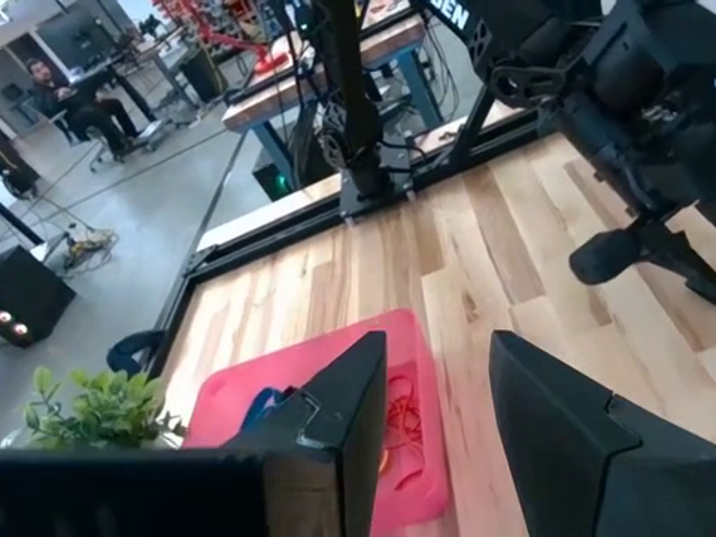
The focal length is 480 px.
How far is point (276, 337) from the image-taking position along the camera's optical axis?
658mm

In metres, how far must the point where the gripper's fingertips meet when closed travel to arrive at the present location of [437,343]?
0.41

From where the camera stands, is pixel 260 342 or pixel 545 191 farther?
pixel 260 342

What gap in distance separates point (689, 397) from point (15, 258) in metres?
3.93

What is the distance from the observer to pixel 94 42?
491.1 centimetres

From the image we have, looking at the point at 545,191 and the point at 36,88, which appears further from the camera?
the point at 36,88

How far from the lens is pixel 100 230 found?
4.51 metres

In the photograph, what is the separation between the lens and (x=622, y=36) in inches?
12.26

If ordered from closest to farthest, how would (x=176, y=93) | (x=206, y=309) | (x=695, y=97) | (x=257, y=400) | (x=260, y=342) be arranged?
(x=695, y=97) < (x=257, y=400) < (x=260, y=342) < (x=206, y=309) < (x=176, y=93)

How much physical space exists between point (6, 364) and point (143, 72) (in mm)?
3404

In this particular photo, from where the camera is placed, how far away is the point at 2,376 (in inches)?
126.73

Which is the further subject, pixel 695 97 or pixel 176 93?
pixel 176 93

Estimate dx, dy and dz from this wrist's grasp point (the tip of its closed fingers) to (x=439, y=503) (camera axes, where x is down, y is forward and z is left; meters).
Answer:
(0.166, 0.267, -0.044)

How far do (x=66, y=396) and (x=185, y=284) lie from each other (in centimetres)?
36.8

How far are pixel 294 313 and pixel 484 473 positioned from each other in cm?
36.6

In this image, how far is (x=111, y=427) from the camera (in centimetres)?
46.9

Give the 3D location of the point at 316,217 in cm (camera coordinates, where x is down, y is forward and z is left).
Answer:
(-8.7, 83.2, 6.7)

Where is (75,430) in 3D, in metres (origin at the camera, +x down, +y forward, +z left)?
(0.152, 0.475, 0.264)

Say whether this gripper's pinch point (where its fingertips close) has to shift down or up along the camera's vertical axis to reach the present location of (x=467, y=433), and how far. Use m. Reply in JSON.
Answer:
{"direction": "down", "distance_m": 0.125}

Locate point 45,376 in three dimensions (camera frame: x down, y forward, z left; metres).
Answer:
(0.105, 0.495, 0.302)

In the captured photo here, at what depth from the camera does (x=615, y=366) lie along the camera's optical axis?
1.282 feet

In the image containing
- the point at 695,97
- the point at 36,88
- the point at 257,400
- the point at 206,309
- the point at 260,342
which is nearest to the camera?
the point at 695,97

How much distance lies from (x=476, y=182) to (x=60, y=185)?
216.82 inches

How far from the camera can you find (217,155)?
4597 mm

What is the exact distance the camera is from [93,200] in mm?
5297

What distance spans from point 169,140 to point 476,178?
5356 mm

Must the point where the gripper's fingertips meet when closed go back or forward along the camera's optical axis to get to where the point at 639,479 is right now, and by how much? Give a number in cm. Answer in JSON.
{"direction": "back", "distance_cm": 5.8}
